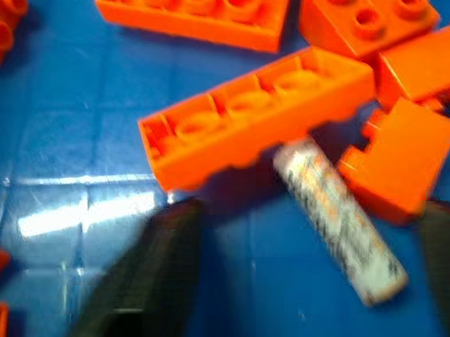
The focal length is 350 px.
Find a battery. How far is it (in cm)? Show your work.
Pixel: (340, 223)
Opposite edges: (289, 143), (392, 298)
Size in pixels = √((392 - 289)² + (298 - 143)²) = 186 px
Actual size ≈ 4.8 cm
Depth = focal length × actual size / size in pixels = 350 × 4.8 / 186 = 9.0 cm
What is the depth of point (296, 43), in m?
0.122
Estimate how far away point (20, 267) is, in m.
0.097
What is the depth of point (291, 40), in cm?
12.2
